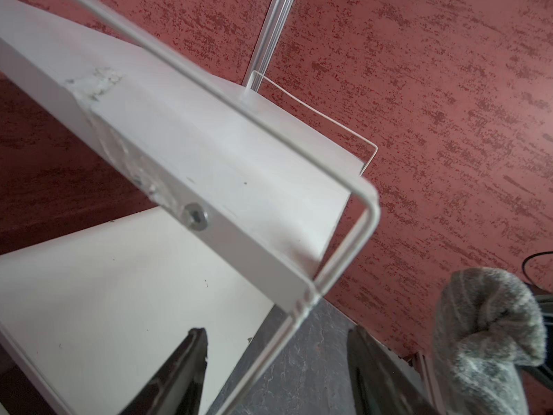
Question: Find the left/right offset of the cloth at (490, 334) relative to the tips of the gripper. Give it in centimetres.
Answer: Right: 14.6 cm.

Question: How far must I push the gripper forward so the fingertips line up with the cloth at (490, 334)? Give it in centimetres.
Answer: 4.2 cm.

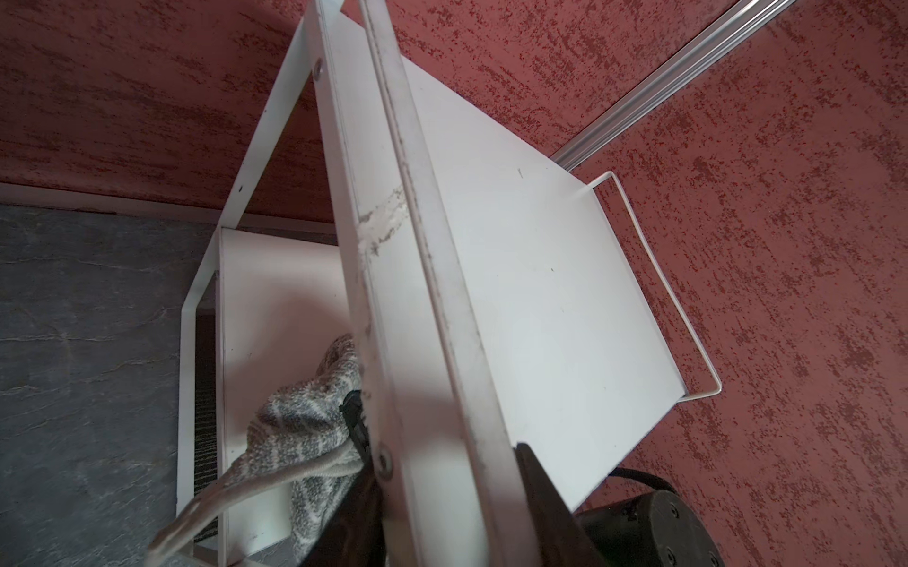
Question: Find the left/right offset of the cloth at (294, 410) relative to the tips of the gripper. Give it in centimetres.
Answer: Left: 9.6 cm.

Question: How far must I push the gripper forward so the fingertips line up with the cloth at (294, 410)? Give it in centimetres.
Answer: 7.9 cm.

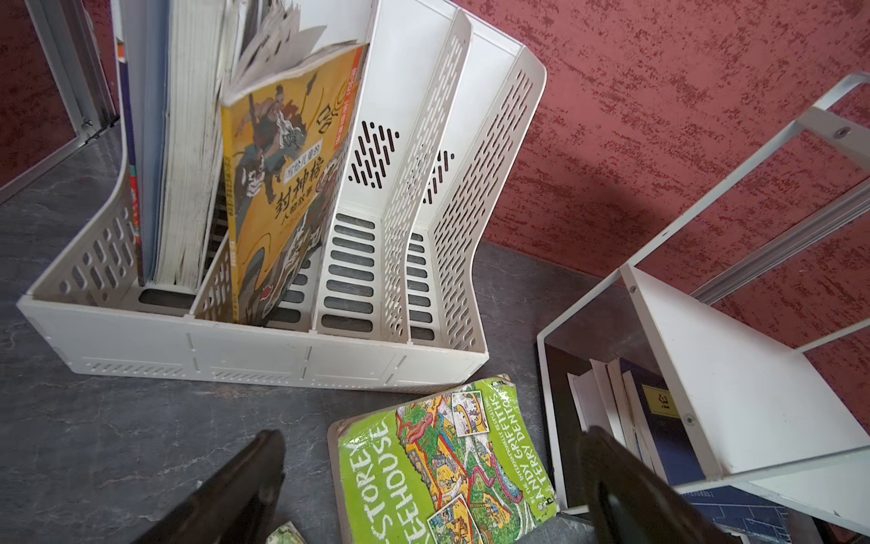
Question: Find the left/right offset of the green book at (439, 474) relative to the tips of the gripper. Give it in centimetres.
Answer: Right: 0.7 cm.

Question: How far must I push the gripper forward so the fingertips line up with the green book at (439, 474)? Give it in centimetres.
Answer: 10.1 cm.

